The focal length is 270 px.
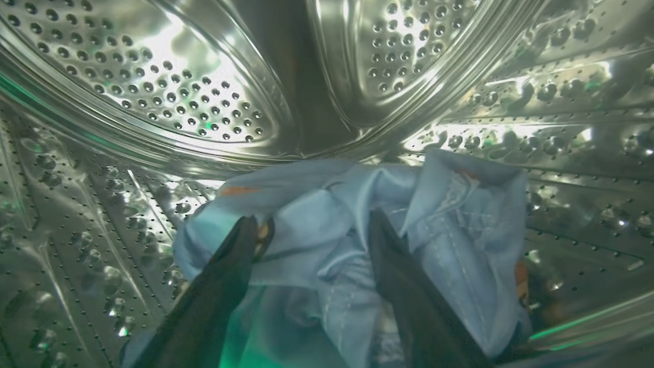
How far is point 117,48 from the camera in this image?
241 millimetres

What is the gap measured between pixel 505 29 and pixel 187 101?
0.33 m

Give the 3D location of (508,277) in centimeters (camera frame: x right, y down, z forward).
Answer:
(5.6, 2.9, 8.6)

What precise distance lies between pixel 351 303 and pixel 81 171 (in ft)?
0.99

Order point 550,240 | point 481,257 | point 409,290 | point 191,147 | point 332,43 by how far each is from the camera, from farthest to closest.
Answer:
point 191,147 > point 332,43 > point 550,240 > point 481,257 > point 409,290

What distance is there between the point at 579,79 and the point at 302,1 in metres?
0.22

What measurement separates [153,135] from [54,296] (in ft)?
0.60

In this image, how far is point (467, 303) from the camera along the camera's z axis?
0.08m

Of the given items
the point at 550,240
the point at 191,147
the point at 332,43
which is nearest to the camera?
the point at 550,240

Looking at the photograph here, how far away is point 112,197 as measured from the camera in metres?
0.26

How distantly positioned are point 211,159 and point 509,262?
12.85 inches

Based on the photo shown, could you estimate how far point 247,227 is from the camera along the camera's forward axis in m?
0.08

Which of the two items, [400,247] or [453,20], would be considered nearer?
[400,247]

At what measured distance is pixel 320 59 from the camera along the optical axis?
0.26 m

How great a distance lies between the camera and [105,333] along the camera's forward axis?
19.3cm

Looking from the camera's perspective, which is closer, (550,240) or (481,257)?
(481,257)

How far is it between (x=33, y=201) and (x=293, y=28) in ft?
0.87

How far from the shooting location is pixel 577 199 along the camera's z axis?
18.6cm

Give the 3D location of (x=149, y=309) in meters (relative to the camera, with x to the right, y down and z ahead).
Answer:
(-0.143, 0.101, 0.217)

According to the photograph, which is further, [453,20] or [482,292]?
[453,20]

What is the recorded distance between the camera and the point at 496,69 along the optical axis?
0.866ft

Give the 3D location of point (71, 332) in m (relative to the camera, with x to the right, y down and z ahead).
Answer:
(-0.179, 0.105, 0.182)

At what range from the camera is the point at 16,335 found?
0.536 ft
